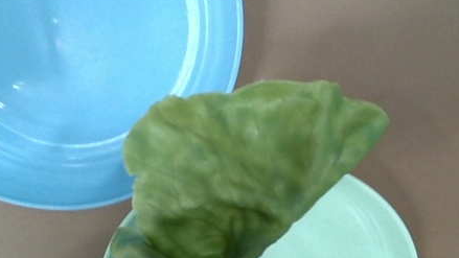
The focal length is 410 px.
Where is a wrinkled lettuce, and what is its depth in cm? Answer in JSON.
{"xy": [239, 185], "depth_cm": 12.1}
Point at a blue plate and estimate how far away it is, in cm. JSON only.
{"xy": [52, 39], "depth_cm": 21.7}
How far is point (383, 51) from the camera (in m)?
0.23
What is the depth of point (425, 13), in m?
0.22
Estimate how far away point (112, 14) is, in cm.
21.0
